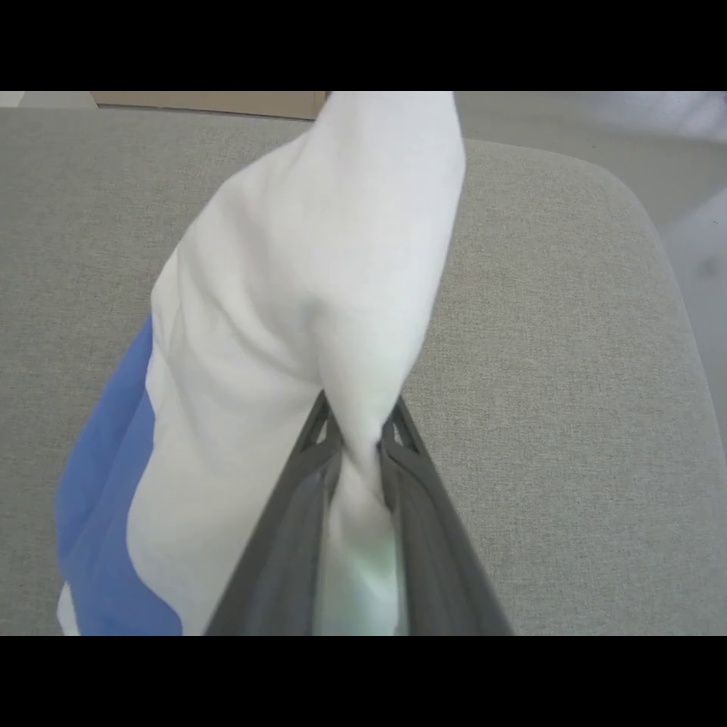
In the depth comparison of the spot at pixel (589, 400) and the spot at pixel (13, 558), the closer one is the spot at pixel (13, 558).
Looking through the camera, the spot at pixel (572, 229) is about 280 millimetres away.
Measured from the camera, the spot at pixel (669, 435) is 228 millimetres away.
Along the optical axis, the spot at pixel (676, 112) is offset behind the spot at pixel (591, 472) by 723 millimetres.
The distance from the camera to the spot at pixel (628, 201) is 307 millimetres.
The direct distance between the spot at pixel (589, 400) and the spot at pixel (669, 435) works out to 51 millimetres.
